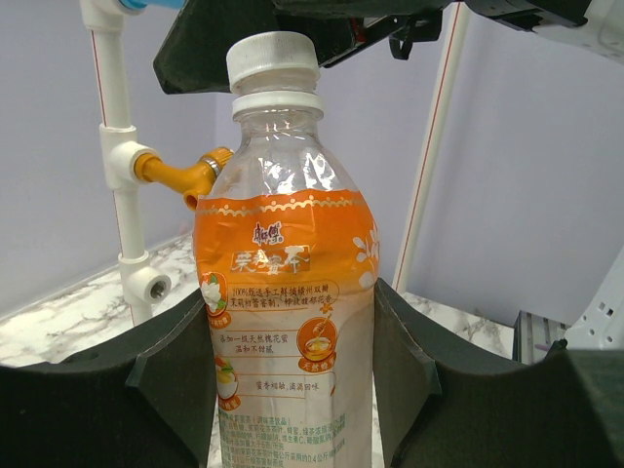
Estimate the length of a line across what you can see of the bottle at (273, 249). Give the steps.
Physical span ~ 5.7 cm
Opposite edges: (195, 249), (378, 249)
Span in pixels = 378 - 195 = 183 px
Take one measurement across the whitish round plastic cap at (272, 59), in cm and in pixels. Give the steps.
Physical span ~ 2.8 cm
Opposite edges: (227, 67), (314, 52)
Span in pixels = sqrt((314 - 227)**2 + (67 - 52)**2) = 88 px
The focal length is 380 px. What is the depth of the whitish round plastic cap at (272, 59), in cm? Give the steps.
Depth = focal length * physical span / span in pixels = 380 * 2.8 / 88 = 12.1 cm
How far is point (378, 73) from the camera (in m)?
0.70
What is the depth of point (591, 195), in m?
0.63
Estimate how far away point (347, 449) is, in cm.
11.8
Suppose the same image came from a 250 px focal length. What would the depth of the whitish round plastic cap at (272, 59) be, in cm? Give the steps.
Depth = focal length * physical span / span in pixels = 250 * 2.8 / 88 = 8.0 cm
